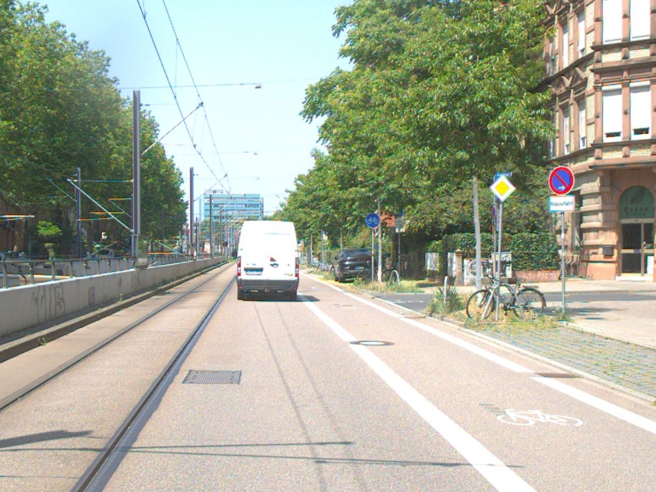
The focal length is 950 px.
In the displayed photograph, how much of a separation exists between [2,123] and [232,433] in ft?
233

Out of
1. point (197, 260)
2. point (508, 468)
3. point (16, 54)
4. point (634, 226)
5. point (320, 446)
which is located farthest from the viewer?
point (197, 260)

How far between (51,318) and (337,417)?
37.4 ft

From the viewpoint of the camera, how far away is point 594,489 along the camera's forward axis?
6528 mm

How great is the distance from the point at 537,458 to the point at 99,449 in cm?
339

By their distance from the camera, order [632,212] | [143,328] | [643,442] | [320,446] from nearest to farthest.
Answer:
1. [320,446]
2. [643,442]
3. [143,328]
4. [632,212]

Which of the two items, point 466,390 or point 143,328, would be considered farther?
point 143,328

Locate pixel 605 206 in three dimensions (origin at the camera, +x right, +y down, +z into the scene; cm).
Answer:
(1157, -159, 4044)

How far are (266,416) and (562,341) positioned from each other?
921 centimetres

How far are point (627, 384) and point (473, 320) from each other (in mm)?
9023

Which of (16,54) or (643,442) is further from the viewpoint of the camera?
(16,54)

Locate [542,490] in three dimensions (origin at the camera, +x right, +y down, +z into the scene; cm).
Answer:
(140, 152, 630)

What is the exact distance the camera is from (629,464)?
7.23 m

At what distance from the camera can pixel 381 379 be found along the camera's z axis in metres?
11.8

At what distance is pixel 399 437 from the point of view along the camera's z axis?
811cm

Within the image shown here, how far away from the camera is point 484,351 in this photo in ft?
50.9

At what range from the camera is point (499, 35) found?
2268 cm

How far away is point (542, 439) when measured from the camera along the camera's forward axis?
806 cm

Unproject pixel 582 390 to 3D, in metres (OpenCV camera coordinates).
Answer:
(2.94, 1.59, 11.18)

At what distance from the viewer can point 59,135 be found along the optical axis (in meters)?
78.1

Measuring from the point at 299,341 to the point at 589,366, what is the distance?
5.28 meters

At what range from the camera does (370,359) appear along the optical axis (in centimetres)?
1409

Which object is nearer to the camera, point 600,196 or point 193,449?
point 193,449
